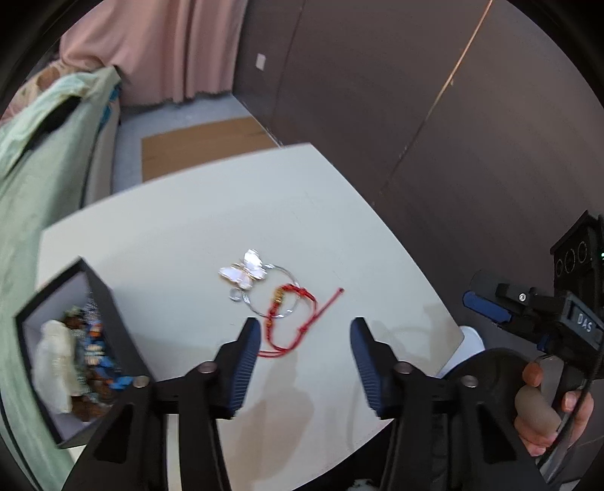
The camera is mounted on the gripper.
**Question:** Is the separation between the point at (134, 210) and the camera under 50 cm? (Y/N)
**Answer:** Y

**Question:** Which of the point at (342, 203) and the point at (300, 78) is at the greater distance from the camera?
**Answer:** the point at (300, 78)

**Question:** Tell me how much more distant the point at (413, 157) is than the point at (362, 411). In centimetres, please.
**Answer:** 36.6 cm

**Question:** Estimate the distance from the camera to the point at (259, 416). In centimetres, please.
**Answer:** 15.0 cm

